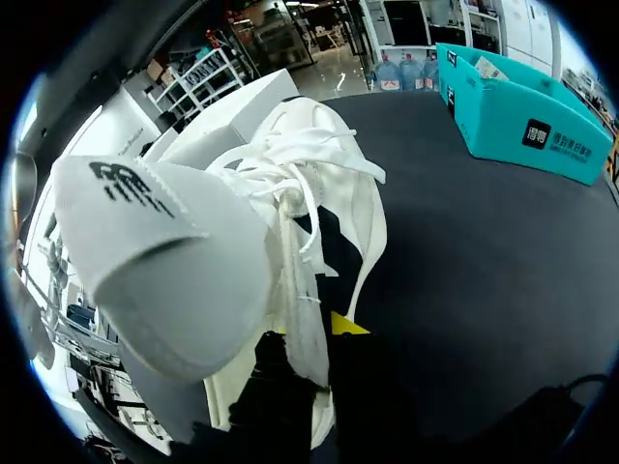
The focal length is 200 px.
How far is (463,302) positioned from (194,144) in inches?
21.22

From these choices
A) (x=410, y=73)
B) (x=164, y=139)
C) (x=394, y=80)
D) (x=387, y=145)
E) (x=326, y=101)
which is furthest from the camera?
(x=394, y=80)

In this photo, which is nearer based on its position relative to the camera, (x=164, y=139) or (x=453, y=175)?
(x=453, y=175)

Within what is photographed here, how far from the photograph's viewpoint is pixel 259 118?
1.158ft

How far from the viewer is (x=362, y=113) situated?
41.0cm

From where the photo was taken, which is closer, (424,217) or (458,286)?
(458,286)

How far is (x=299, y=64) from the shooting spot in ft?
11.528

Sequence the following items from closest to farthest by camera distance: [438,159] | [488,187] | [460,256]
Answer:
[460,256] → [488,187] → [438,159]

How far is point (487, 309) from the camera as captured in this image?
16.4 centimetres

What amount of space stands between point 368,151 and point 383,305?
0.264 m

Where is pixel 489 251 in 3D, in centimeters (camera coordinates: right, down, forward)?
(20.7, 1.7, 19.1)

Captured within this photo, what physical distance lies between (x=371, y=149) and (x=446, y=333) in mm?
315

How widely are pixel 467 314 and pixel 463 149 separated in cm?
27.8

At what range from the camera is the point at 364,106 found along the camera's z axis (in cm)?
42.6

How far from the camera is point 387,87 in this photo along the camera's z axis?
1.807 meters

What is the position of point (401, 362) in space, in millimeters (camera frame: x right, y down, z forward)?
(83, 134, 175)

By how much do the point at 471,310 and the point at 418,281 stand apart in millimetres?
76

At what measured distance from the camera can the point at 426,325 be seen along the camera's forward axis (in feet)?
0.611

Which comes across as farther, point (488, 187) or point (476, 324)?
point (488, 187)

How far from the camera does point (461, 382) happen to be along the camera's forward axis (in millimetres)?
138

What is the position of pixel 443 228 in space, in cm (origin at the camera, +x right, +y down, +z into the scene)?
(15.3, -1.2, 22.9)

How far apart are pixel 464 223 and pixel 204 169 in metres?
0.539

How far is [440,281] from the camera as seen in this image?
20.2 centimetres
